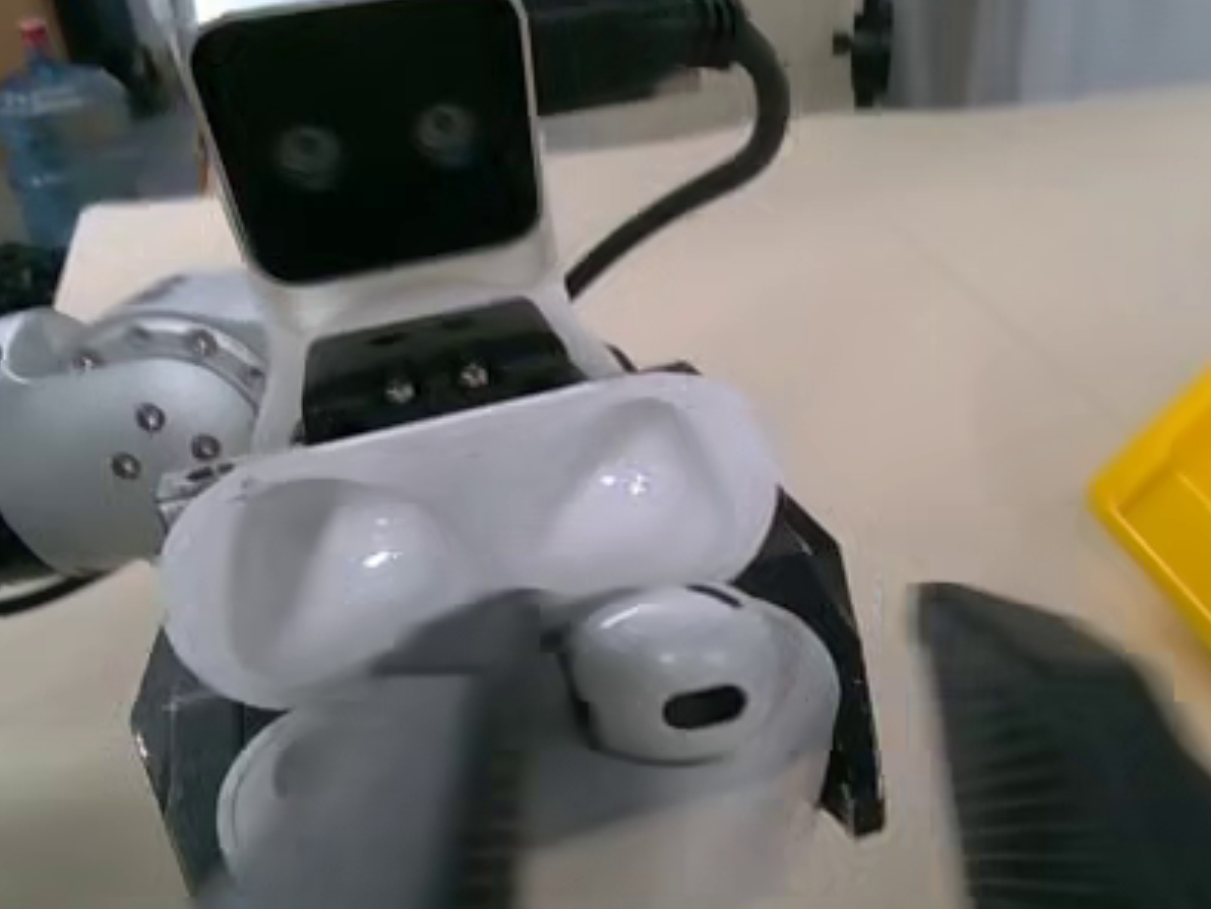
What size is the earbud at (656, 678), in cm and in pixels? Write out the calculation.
Actual size ~ 2.0 cm
Edge pixels: (571, 686), (780, 667)
Apparent size = sqrt((780 - 571)**2 + (686 - 667)**2) = 210 px
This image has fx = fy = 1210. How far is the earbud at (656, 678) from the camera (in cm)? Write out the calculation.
Distance from the camera = focal length * actual size / apparent size = 1210 * 2.0 / 210 = 11.5 cm
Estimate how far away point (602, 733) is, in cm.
11.3
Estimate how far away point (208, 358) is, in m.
0.241
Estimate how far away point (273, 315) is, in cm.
17.1
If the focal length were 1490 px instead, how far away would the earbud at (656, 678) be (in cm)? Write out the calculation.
Distance from the camera = focal length * actual size / apparent size = 1490 * 2.0 / 210 = 14.2 cm
